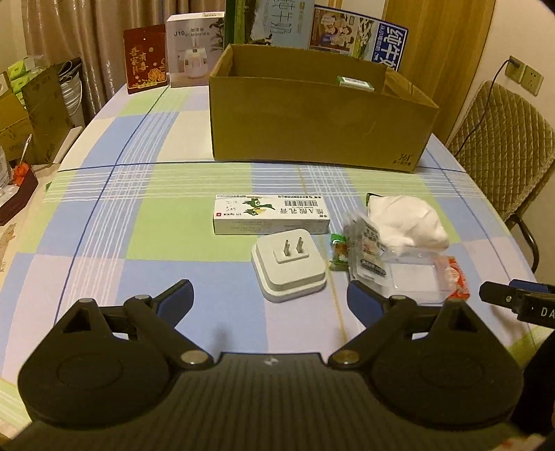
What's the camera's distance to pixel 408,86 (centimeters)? about 37.0 cm
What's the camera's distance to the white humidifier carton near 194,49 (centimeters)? about 48.3 cm
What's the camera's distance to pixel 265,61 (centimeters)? about 43.2 cm
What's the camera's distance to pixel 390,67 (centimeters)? about 42.5 cm
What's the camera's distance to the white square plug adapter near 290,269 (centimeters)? about 22.5 cm
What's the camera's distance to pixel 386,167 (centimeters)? about 38.5 cm
